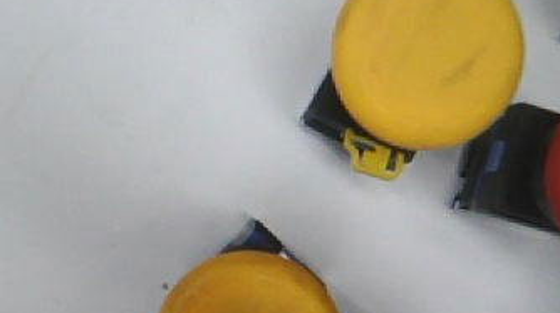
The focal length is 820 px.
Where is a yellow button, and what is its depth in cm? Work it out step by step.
Pixel: (430, 42)
Endpoints: (334, 51), (523, 51)
Span in the image = 523 − 334 = 189 px
Real span ≈ 3.7 cm
Depth = focal length × real span ÷ span in the image = 820 × 3.7 ÷ 189 = 16.1 cm
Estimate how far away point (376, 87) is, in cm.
16.2
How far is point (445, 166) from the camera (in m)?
0.238
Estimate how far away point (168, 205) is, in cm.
23.6
